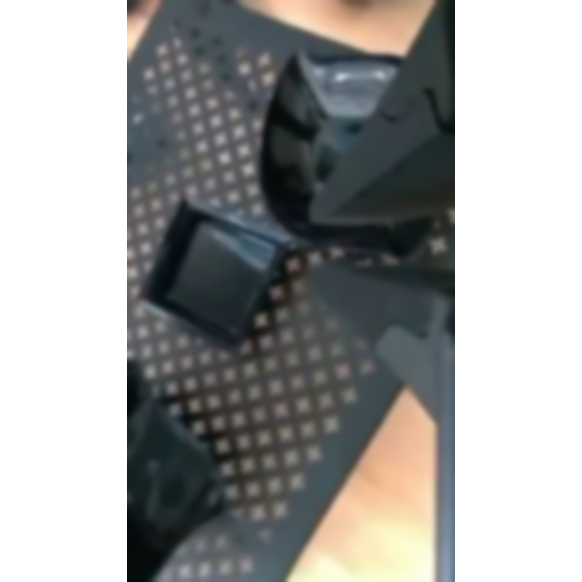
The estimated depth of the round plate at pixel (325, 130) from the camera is 23.9 cm.
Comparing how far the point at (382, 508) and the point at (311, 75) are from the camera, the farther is the point at (382, 508).
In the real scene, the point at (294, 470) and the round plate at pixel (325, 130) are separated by 16.0 cm, point to point.
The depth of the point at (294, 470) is 24.4 cm.
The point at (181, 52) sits 28.9 cm from the camera.
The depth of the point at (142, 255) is 28.0 cm.
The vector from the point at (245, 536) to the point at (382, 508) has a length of 15.9 cm.
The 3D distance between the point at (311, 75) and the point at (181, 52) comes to 9.3 cm.
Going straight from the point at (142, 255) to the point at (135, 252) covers 0.5 cm.
